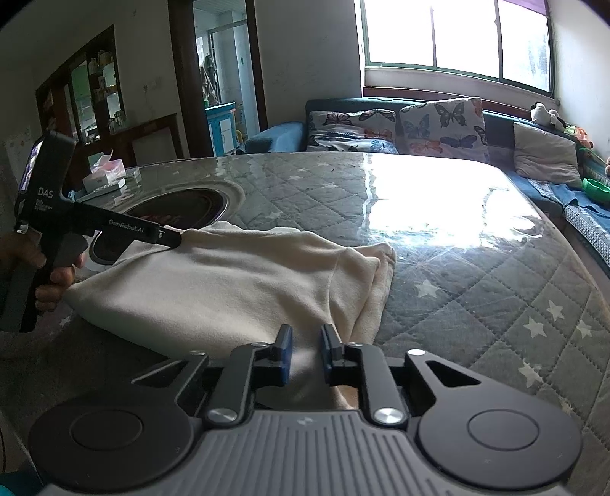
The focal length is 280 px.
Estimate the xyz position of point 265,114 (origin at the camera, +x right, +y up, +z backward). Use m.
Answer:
(-0.322, 1.224, -2.063)

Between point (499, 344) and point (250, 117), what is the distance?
4643 millimetres

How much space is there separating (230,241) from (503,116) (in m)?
2.201

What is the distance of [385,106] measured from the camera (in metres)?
1.715

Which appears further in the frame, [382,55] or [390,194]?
[382,55]

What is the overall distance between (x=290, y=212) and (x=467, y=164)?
0.418m

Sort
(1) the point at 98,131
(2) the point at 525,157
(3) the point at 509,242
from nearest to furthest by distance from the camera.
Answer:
1. (3) the point at 509,242
2. (2) the point at 525,157
3. (1) the point at 98,131

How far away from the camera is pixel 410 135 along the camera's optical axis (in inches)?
65.95

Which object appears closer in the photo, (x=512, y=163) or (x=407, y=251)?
(x=407, y=251)

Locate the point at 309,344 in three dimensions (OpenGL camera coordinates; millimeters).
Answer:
(2, -41, -144)

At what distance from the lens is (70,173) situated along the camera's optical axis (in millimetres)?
2787

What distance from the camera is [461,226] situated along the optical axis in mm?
301

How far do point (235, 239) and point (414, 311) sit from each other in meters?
0.155

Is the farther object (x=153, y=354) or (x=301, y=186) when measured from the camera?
(x=301, y=186)

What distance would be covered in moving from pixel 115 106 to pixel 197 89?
4.206ft

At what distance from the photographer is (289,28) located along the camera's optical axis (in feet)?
5.213

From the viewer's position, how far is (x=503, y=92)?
1810 mm

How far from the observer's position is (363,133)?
5.622 ft

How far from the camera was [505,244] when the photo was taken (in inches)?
10.47

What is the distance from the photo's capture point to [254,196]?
1.370 feet

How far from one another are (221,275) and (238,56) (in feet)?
15.323

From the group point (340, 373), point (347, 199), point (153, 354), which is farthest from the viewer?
point (347, 199)

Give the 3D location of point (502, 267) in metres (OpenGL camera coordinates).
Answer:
(0.198, -0.002, -0.235)
